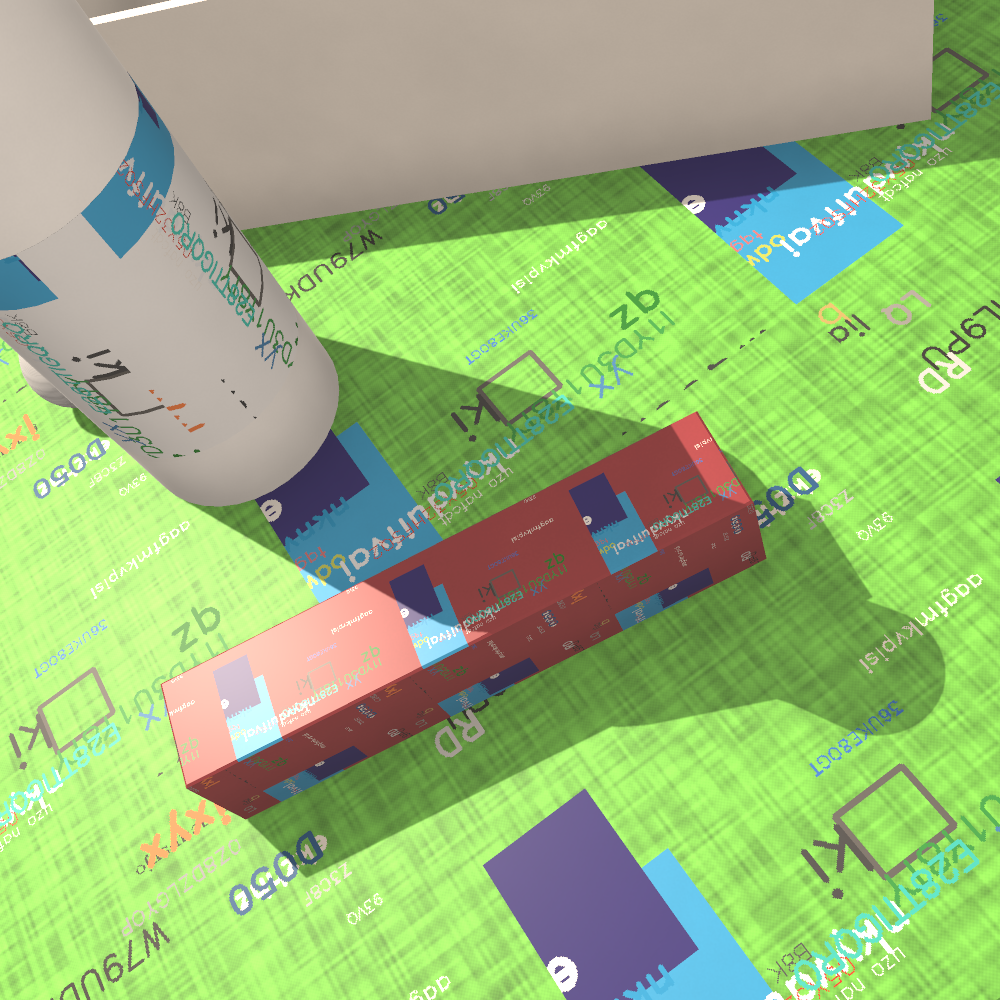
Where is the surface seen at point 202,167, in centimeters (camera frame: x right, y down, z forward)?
(-12.9, -14.4, 52.4)

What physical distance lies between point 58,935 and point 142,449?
0.174 metres

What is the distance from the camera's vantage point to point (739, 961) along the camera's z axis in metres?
0.354

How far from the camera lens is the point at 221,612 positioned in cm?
46.3

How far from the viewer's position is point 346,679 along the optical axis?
0.385 meters

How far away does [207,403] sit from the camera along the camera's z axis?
0.431 m

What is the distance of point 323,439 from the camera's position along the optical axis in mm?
487

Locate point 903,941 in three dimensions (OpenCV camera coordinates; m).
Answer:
(0.115, 0.126, 0.344)

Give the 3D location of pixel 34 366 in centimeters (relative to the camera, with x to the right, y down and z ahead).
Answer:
(-16.0, -4.6, 41.4)

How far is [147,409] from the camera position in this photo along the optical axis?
424 mm

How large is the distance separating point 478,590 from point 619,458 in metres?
0.063

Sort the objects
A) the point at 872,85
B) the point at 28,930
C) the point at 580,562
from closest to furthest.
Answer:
the point at 580,562 < the point at 28,930 < the point at 872,85

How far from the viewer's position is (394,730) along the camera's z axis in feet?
1.335

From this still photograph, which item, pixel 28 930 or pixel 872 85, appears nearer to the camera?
pixel 28 930

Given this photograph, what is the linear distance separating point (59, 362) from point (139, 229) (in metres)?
0.059

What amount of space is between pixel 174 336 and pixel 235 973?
0.211 meters

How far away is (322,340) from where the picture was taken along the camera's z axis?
513 millimetres

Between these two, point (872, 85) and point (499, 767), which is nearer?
point (499, 767)

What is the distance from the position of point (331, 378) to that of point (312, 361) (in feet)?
0.061

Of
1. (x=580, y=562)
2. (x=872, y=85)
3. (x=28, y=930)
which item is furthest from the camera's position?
(x=872, y=85)

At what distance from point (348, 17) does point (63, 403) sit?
19.9cm

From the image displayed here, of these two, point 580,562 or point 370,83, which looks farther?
point 370,83

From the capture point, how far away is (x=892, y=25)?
0.438 m
